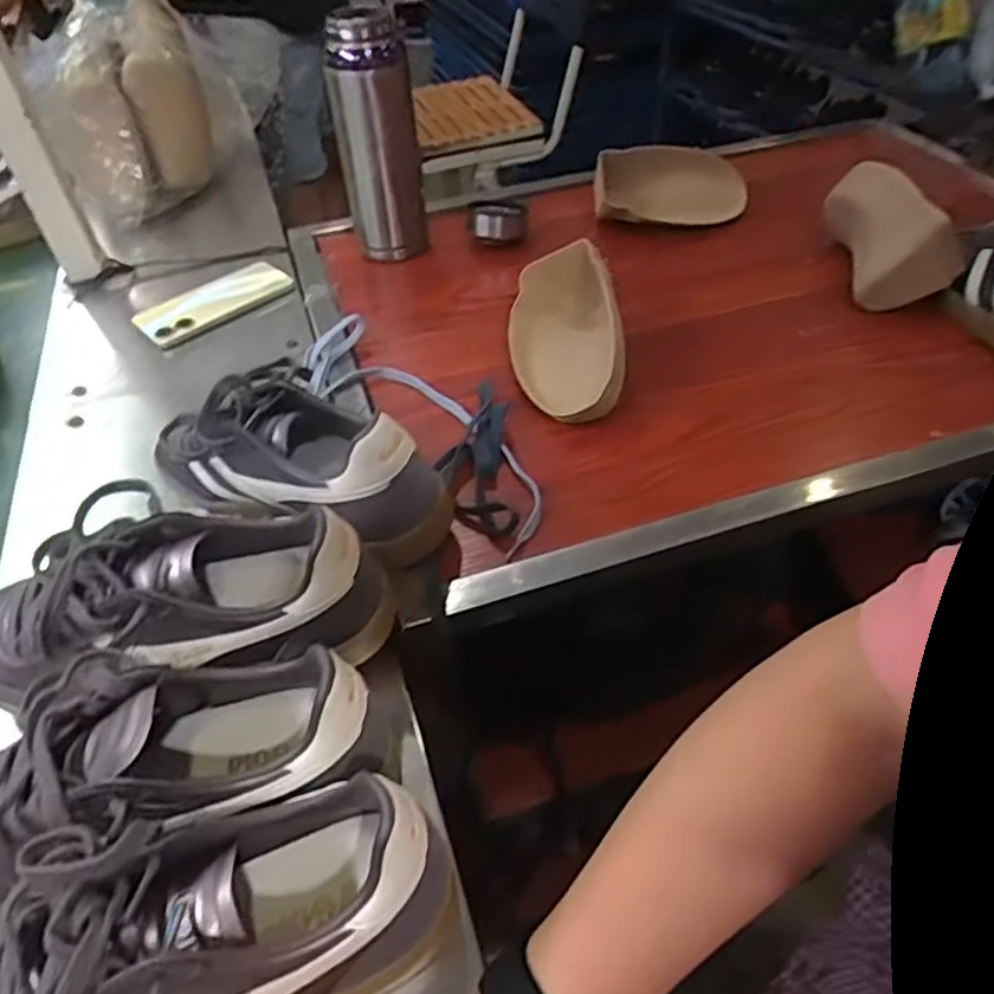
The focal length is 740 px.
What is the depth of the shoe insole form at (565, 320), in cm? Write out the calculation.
Edges: (545, 255), (588, 422)
Physical size ≈ 14.3 cm
Apparent size = √((588 - 545)² + (422 - 255)²) = 172 px
Depth = focal length × physical size / apparent size = 740 × 14.3 / 172 = 61.5 cm
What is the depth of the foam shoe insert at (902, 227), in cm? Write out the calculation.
Edges: (860, 162), (919, 300)
Physical size ≈ 14.0 cm
Apparent size = √((919 - 860)² + (300 - 162)²) = 150 px
Depth = focal length × physical size / apparent size = 740 × 14.0 / 150 = 69.1 cm
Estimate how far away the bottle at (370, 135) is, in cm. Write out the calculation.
Edges: (357, 6), (392, 262)
Physical size ≈ 26.3 cm
Apparent size = √((392 - 357)² + (262 - 6)²) = 258 px
Depth = focal length × physical size / apparent size = 740 × 26.3 / 258 = 75.4 cm
